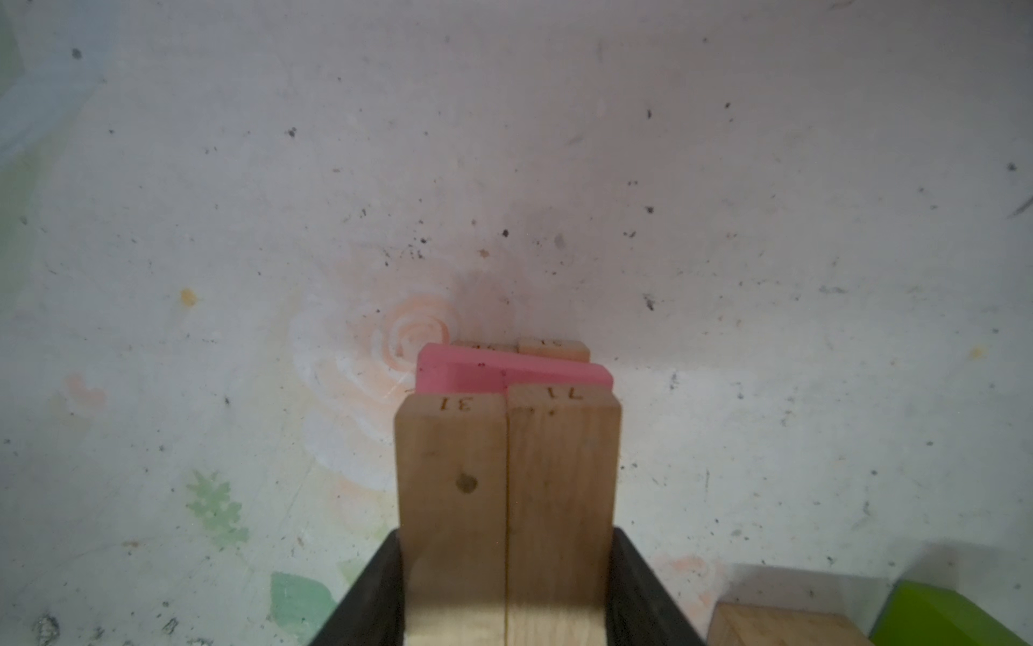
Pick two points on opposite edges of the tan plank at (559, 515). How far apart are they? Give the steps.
Real size: about 2.3 cm
Edge pixels: (508, 515), (612, 516)
Size in the image = sqrt((612 - 508)^2 + (516 - 515)^2) = 104 px
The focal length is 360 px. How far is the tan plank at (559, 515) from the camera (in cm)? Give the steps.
Depth = focal length * real size / size in the image = 360 * 2.3 / 104 = 8.0 cm
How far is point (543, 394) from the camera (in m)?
0.08
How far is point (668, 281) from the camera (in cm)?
13.3
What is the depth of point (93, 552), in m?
0.16
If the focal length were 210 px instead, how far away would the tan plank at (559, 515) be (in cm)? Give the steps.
Depth = focal length * real size / size in the image = 210 * 2.3 / 104 = 4.6 cm
